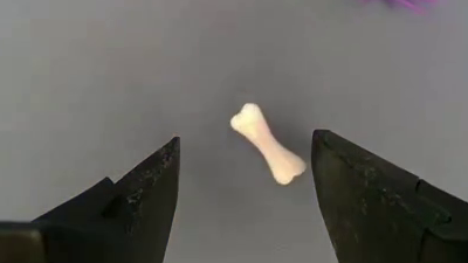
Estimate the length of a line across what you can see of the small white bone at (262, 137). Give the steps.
Actual size ≈ 2.5 cm
Edges: (240, 111), (295, 177)
Size in the image = √((295 - 240)² + (177 - 111)²) = 86 px
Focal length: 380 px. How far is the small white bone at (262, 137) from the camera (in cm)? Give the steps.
Distance from the camera = focal length × actual size / size in the image = 380 × 2.5 / 86 = 11.0 cm
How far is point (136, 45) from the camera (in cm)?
11.0
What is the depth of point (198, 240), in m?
0.109
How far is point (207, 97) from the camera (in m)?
0.110
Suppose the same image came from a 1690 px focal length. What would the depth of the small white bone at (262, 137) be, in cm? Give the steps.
Distance from the camera = focal length × actual size / size in the image = 1690 × 2.5 / 86 = 49.1 cm
